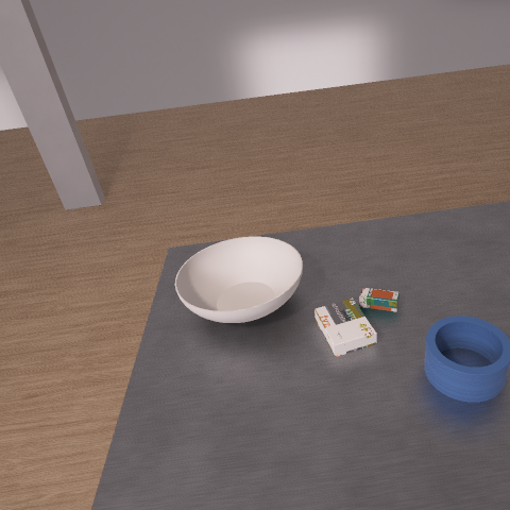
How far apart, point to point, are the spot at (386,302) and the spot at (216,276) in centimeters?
28.9 centimetres
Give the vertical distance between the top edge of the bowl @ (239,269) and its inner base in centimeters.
6.0 centimetres
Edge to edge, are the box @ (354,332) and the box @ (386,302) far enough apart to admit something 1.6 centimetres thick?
no
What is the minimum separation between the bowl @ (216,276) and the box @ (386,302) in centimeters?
9.3 centimetres
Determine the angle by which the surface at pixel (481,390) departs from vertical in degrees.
0 degrees
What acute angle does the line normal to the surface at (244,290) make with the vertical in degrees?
0 degrees
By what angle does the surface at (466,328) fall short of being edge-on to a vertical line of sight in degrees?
0 degrees
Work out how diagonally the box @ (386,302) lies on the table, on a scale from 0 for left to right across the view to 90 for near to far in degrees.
24 degrees
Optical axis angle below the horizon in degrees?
32 degrees
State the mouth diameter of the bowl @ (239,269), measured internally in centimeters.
19.4 centimetres
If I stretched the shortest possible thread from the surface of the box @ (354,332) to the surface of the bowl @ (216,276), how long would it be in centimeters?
3.9 centimetres
